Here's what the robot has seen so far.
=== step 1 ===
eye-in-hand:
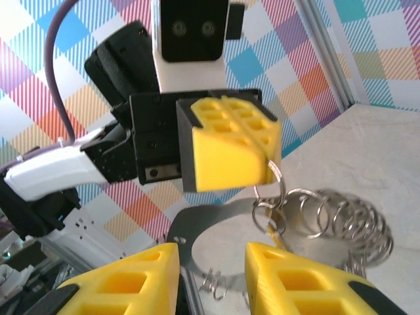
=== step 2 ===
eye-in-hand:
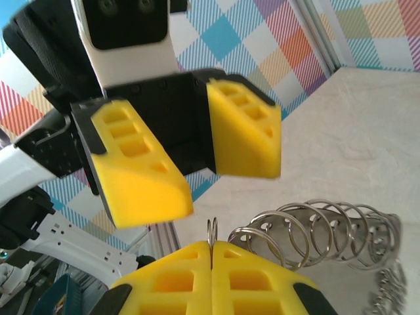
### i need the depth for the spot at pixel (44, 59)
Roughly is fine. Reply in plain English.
The distance from the camera to the spot at pixel (44, 59) comes out to 19 centimetres.

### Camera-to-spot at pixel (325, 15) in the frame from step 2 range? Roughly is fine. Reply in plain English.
In camera coordinates, the spot at pixel (325, 15) in the frame from step 2 has a depth of 71 centimetres.

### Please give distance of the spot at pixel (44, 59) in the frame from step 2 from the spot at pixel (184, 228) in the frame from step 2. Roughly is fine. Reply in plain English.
A straight line from the spot at pixel (44, 59) in the frame from step 2 to the spot at pixel (184, 228) in the frame from step 2 would be 62 centimetres long.

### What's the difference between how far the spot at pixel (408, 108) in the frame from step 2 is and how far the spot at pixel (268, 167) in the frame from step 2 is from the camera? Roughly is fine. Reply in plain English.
Along the depth axis, the spot at pixel (408, 108) in the frame from step 2 lies beyond the spot at pixel (268, 167) in the frame from step 2 by 42 centimetres.

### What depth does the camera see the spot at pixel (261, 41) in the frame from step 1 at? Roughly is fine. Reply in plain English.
The picture puts the spot at pixel (261, 41) in the frame from step 1 at a depth of 76 centimetres.

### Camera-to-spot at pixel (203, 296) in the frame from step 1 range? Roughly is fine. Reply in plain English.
Seen from the camera, the spot at pixel (203, 296) in the frame from step 1 lies at a depth of 58 centimetres.

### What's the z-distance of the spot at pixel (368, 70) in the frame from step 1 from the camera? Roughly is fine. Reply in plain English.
The picture puts the spot at pixel (368, 70) in the frame from step 1 at a depth of 73 centimetres.

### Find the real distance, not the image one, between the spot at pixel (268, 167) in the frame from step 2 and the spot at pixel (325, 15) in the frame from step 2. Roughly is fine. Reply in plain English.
A straight line from the spot at pixel (268, 167) in the frame from step 2 to the spot at pixel (325, 15) in the frame from step 2 would be 78 centimetres long.

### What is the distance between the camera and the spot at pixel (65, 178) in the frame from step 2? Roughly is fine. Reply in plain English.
Looking through the camera, the spot at pixel (65, 178) in the frame from step 2 is about 72 centimetres away.

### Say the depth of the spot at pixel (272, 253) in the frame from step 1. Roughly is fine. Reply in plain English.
The estimated depth of the spot at pixel (272, 253) in the frame from step 1 from the camera is 8 centimetres.

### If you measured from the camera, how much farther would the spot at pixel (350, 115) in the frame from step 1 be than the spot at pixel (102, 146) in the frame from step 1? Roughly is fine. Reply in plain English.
The depth gap between the spot at pixel (102, 146) in the frame from step 1 and the farther spot at pixel (350, 115) in the frame from step 1 is 51 centimetres.

